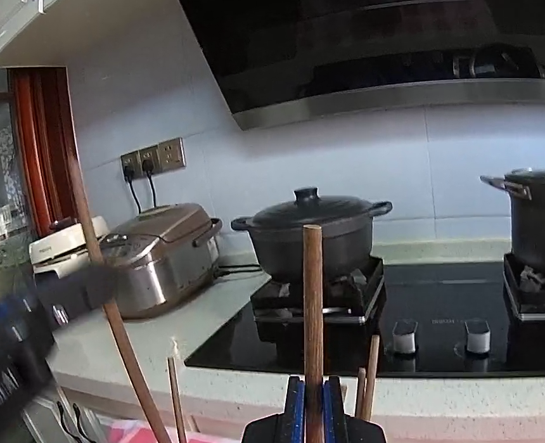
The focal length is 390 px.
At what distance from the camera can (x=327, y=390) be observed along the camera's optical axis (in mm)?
108

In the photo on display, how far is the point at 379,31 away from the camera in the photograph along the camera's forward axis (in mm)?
699

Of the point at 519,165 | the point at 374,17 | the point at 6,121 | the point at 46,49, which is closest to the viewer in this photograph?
the point at 374,17

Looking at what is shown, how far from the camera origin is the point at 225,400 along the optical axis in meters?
0.486

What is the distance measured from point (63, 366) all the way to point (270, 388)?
47.5 cm

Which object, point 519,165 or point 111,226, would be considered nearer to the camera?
point 519,165

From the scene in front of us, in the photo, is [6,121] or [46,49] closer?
[46,49]

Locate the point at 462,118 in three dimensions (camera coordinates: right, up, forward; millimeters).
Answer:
(436, 261, 826)

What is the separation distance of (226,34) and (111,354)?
0.703m

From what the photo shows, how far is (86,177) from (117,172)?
0.574 ft

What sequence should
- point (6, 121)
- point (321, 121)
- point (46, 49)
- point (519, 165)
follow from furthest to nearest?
point (6, 121) > point (46, 49) > point (321, 121) > point (519, 165)

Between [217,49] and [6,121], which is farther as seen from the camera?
[6,121]

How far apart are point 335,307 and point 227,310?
0.261m

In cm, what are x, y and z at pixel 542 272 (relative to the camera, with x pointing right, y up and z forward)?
(42.9, -6.4, 51.4)

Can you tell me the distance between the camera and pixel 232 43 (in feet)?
2.616

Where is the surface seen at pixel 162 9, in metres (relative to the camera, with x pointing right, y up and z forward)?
(-0.343, 0.659, 1.041)

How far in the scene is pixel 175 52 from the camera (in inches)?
42.75

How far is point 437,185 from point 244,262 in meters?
0.560

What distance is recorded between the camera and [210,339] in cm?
66.8

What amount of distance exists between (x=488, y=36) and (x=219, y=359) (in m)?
0.778

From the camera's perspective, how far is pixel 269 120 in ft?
3.007

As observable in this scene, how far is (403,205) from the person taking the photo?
0.929 metres

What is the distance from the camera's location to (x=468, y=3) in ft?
1.961
